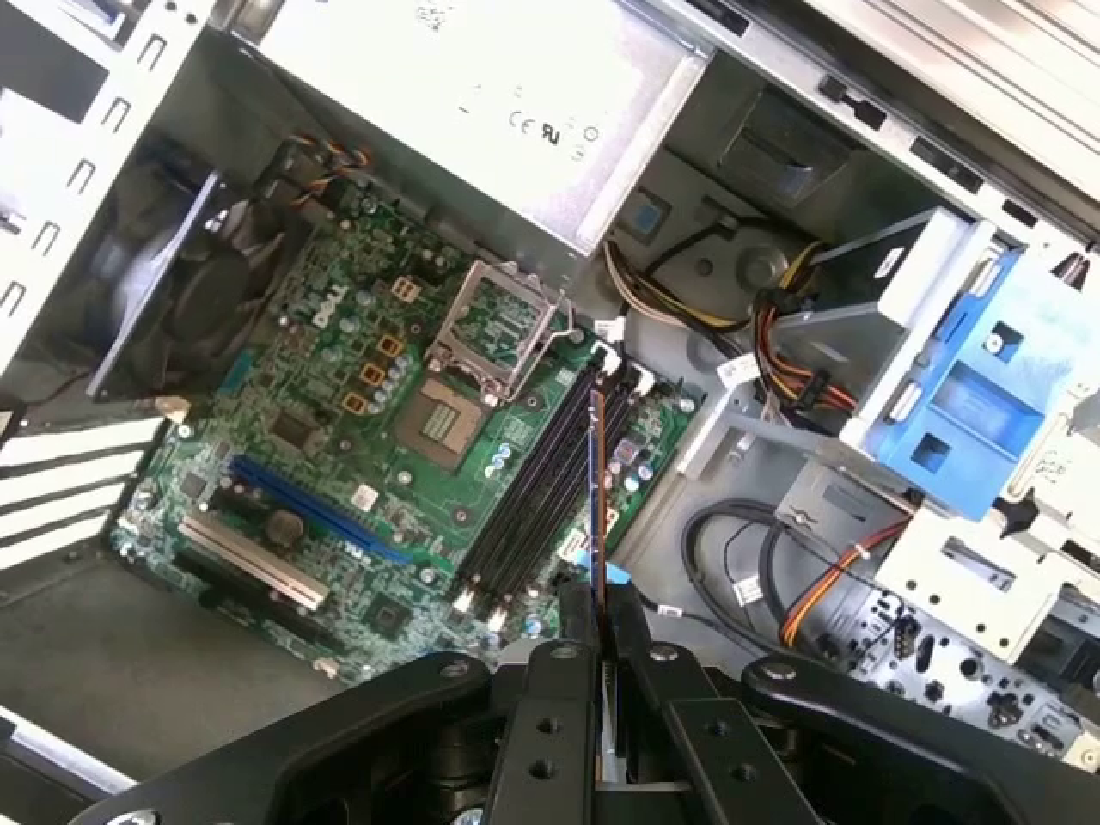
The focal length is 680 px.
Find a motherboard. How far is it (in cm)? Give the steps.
Location: (375, 511)
Edges: (281, 647), (537, 283)
Apparent span = √((537 − 281)² + (647 − 283)²) = 445 px
Actual span ≈ 25.0 cm
Distance = focal length × actual span / apparent span = 680 × 25.0 / 445 = 38.2 cm
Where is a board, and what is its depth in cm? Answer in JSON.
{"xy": [356, 313], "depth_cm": 37.0}
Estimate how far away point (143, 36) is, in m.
0.205
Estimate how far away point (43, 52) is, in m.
0.279
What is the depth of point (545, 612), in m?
0.385
